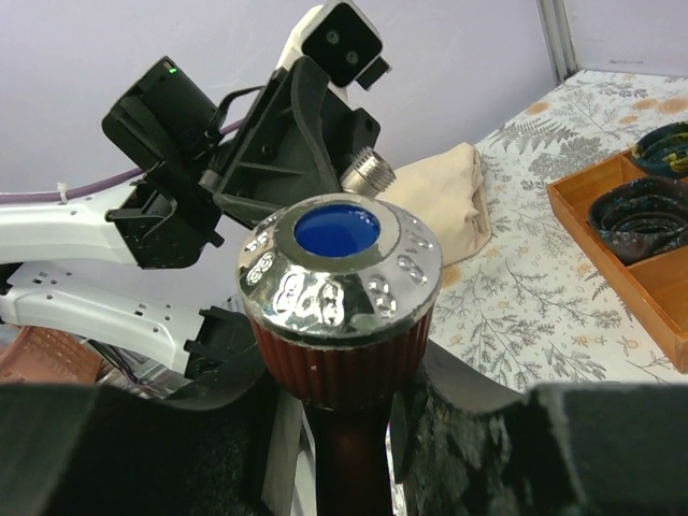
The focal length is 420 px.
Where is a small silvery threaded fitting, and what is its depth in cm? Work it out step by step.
Location: (369, 176)
Edges: (352, 164), (382, 190)
Size in the image = √((382 - 352)² + (190 - 164)²) = 40 px
Actual size ≈ 1.7 cm
Distance from the camera = focal length · actual size / size in the image = 420 · 1.7 / 40 = 17.9 cm
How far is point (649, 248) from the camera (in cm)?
37.9
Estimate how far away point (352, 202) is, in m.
0.09
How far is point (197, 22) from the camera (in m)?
0.60
